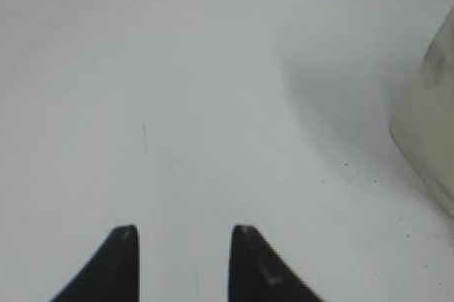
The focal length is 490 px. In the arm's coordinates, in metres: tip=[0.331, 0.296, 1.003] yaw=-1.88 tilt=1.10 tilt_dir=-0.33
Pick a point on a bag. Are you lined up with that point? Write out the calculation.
Bag: pixel (451, 107)
Going straight down, the gripper lands: below the picture
Gap right in the picture ≈ 0.216 m
Gap up in the picture ≈ 0.211 m
Picture right, in the arm's axes = (cos(yaw), sin(yaw)) = (cos(-1.88), sin(-1.88)) = (-0.304, -0.953)
Picture up, in the arm's axes = (-sin(yaw), cos(yaw)) = (0.953, -0.304)
Move = gap right × picture right + gap up × picture up = 0.216 × (-0.304, -0.953) + 0.211 × (0.953, -0.304) = (0.135, -0.270) m
Target = tip + move = (0.331, 0.296) + (0.135, -0.270) = (0.466, 0.026) m
Distance to move = √(0.135² + (-0.270)²) = 0.302 m
Lined up (within 0.02 m)? 0.302 ≥ 0.02, so no
